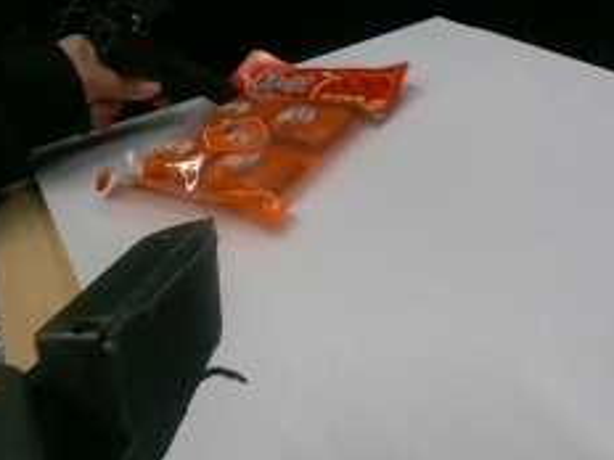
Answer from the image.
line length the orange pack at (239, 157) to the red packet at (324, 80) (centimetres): 14
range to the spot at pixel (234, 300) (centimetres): 36
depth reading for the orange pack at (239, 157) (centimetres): 46
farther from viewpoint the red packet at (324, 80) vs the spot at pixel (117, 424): red packet at (324, 80)
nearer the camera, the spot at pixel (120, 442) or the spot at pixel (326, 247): spot at pixel (120, 442)
